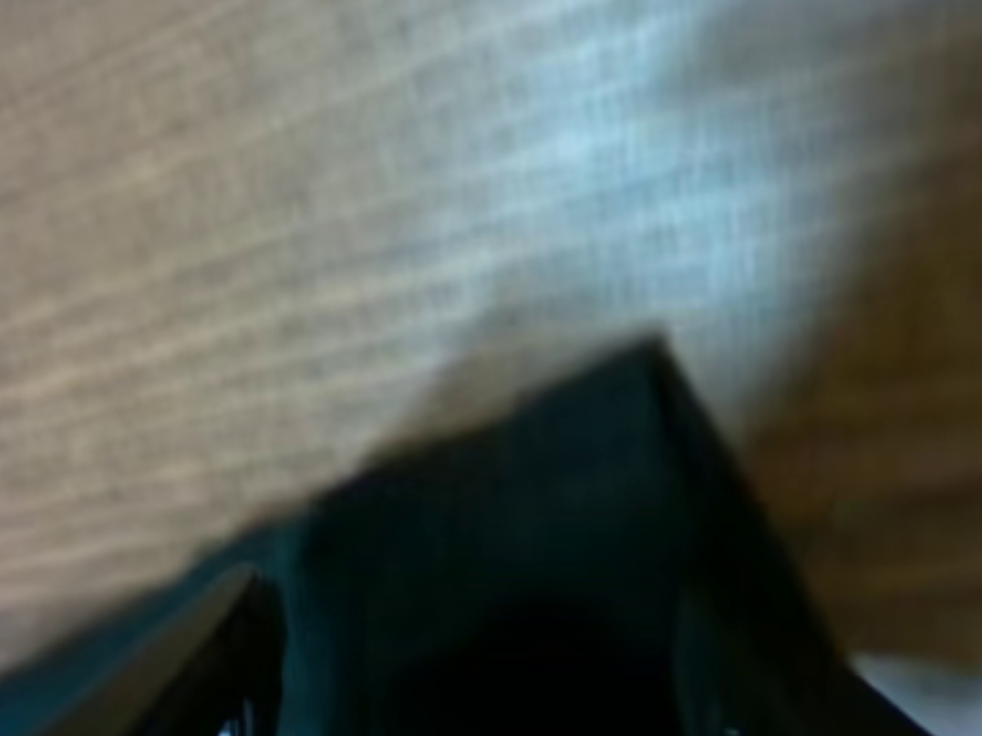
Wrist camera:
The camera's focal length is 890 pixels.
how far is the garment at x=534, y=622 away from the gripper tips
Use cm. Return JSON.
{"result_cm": 1.8}
